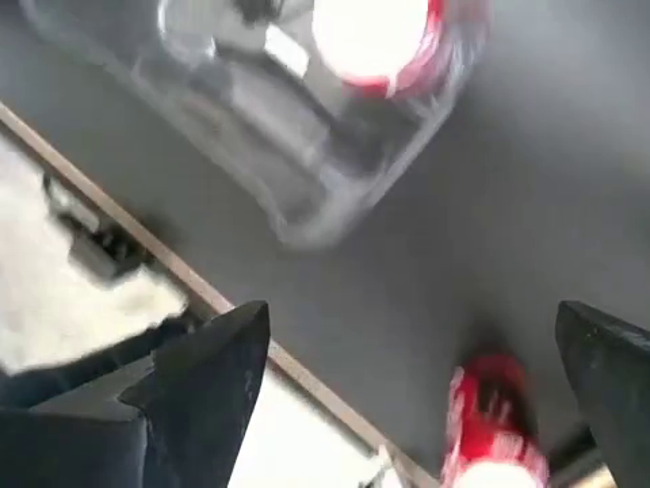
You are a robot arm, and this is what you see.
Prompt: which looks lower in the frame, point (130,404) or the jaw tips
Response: Point (130,404)

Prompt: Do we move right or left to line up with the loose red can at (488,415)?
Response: Right

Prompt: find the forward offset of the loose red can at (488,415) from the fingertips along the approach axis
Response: 0.137 metres

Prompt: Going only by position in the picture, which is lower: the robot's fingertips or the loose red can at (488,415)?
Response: The loose red can at (488,415)

